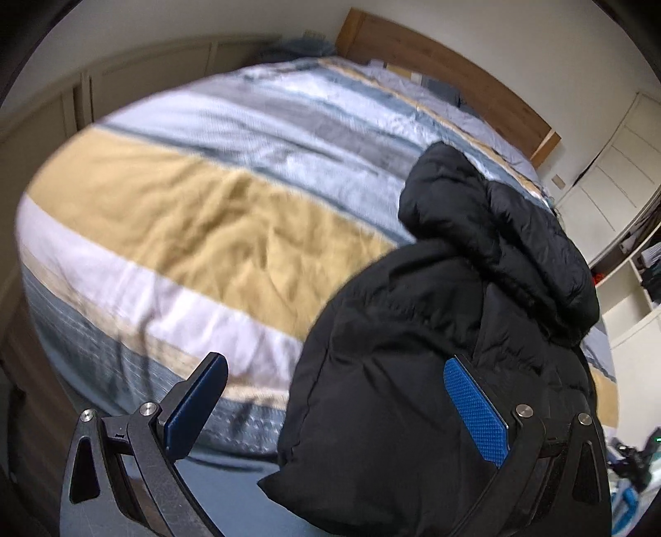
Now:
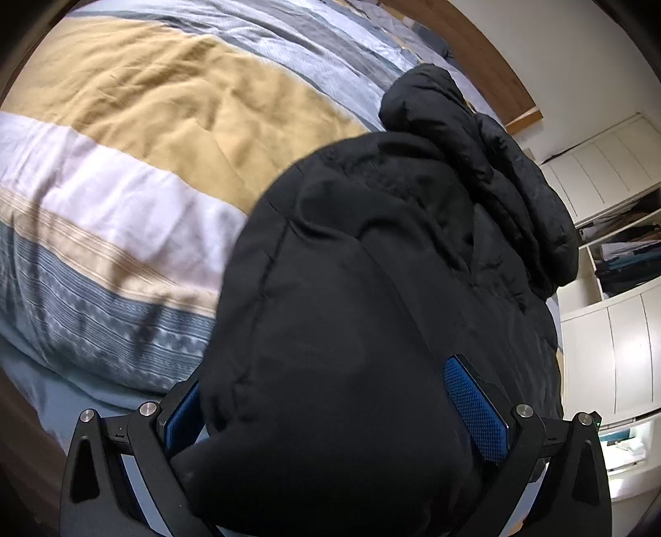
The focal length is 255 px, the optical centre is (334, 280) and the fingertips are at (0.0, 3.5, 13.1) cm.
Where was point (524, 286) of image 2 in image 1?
[539, 347]
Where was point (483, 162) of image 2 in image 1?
[490, 244]
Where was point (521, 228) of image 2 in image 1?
[533, 294]
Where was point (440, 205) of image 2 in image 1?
[443, 309]
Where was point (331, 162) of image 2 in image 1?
[354, 299]
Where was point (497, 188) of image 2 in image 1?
[505, 265]
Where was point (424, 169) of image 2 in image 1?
[429, 281]
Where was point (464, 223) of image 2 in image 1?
[469, 314]
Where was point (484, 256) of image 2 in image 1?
[489, 338]
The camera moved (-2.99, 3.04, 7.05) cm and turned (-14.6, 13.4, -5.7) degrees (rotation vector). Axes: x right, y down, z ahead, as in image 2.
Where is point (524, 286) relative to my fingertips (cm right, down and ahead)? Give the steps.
In image 1: (539, 347)
Lens distortion: too large to triangulate
Depth ~ 22.2 cm
Right of the camera ~ 20.8 cm
Down from the camera ~ 0.6 cm
From the fingertips = (right, down, depth) - fingertips = (20.8, 0.6, 22.2) - (0.0, 3.5, 13.1) = (20.8, -2.9, 9.1) cm
Is that point where the fingertips would close? no
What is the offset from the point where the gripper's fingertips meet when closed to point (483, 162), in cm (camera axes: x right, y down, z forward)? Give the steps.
In image 1: (490, 244)
Lens distortion: too large to triangulate
Depth ~ 22.5 cm
Right of the camera ~ 16.6 cm
Down from the camera ~ -13.1 cm
From the fingertips = (right, down, depth) - fingertips = (16.6, -13.1, 22.5) - (0.0, 3.5, 13.1) = (16.6, -16.6, 9.4) cm
Is that point where the fingertips would close? no
